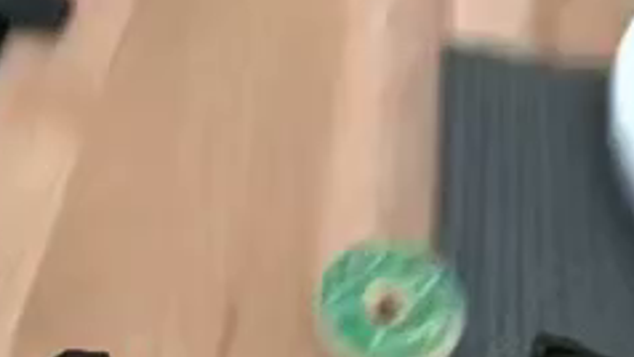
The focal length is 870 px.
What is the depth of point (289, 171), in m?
0.33
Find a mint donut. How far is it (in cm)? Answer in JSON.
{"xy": [387, 299], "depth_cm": 28.3}
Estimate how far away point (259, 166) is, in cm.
32.8
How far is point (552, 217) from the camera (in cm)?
32.5
